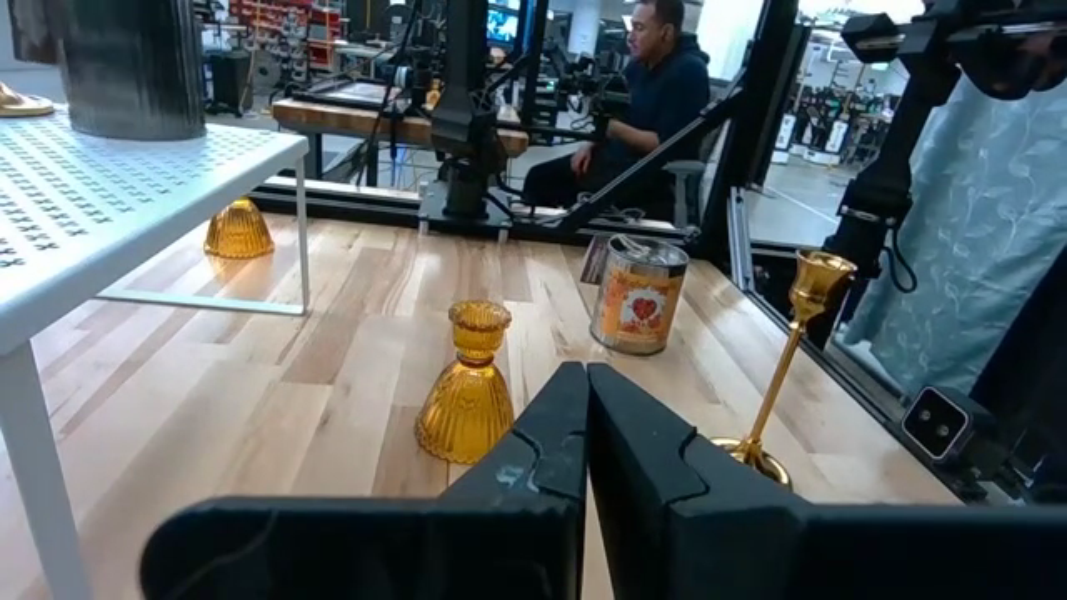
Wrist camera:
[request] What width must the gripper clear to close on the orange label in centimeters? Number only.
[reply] 6.3
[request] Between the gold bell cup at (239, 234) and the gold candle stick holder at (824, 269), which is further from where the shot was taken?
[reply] gold bell cup
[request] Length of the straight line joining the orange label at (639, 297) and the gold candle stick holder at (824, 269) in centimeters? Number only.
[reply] 20.1
